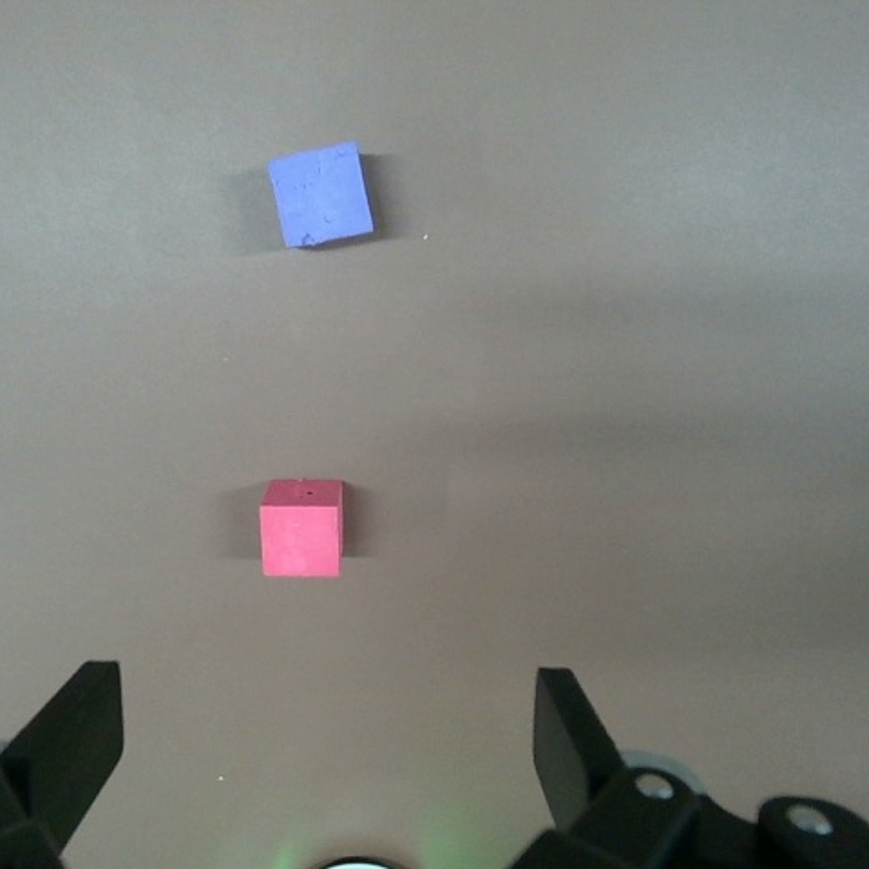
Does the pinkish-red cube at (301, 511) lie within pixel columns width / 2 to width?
No.
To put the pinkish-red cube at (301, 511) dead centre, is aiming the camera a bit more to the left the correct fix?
Yes.
